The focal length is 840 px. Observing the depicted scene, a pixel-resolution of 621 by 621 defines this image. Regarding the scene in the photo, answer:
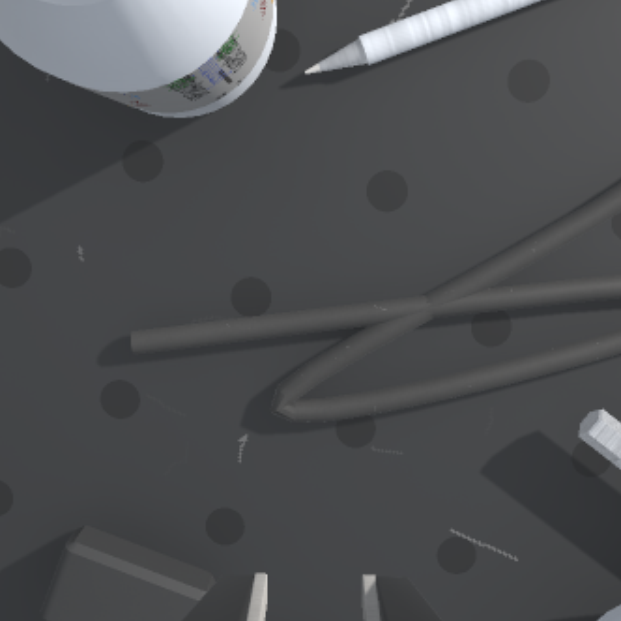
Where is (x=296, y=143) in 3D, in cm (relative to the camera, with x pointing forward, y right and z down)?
(20.7, -0.3, -4.2)

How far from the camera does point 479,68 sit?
0.668 feet

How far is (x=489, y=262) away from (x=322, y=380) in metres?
0.05

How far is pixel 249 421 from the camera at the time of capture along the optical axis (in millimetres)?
218

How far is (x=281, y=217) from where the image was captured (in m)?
0.21

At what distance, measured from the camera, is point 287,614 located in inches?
8.90

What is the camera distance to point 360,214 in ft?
0.69

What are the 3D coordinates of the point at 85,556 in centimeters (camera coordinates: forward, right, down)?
(21.0, -5.6, 6.1)

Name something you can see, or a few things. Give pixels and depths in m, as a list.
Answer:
- charger (118, 595): 0.211 m

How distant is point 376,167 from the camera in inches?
8.18

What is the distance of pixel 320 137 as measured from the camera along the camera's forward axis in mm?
207

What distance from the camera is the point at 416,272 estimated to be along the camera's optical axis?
212mm
